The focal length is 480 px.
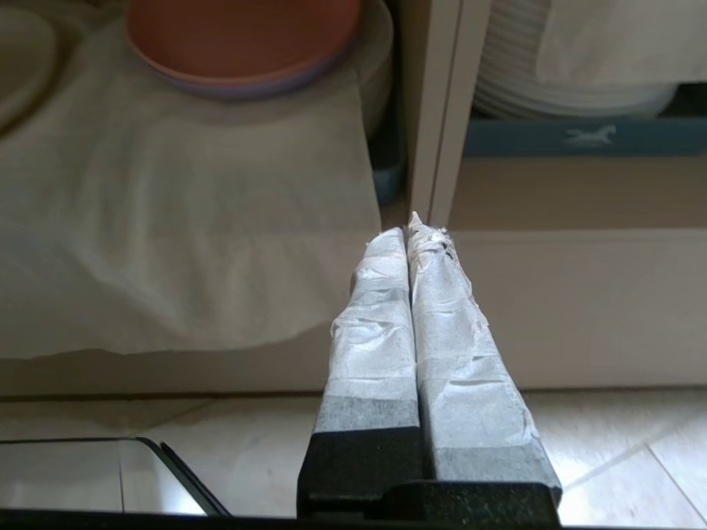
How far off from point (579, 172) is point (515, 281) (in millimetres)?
114

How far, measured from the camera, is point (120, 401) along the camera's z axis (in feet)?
2.387

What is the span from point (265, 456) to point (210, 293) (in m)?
0.377

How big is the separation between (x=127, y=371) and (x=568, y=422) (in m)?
0.616

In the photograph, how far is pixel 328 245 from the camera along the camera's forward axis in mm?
391

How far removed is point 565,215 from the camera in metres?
0.403

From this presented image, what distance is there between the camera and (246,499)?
2.204 feet

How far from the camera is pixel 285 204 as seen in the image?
372 millimetres

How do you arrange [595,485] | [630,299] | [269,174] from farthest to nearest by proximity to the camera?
[595,485], [630,299], [269,174]

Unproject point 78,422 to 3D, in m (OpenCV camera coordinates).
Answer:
(-0.407, 0.233, 0.715)

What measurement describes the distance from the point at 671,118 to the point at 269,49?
35.7cm

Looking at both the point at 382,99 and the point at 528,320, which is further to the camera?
the point at 528,320

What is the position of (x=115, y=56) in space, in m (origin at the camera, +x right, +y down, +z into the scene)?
(-0.194, -0.170, 0.395)

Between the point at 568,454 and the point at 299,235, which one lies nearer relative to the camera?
the point at 299,235

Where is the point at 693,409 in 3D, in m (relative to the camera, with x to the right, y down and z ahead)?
(0.498, 0.211, 0.681)

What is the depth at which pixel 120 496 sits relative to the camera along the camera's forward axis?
44.7 centimetres

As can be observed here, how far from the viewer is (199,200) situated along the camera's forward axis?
36.8 cm

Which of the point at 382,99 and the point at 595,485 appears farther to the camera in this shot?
the point at 595,485

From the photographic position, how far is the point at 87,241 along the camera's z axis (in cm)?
36.3

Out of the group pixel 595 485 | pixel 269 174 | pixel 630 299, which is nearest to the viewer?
pixel 269 174

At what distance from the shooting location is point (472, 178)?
0.425 metres

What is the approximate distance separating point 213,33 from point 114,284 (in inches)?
8.85

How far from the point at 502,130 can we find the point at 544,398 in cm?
44.7
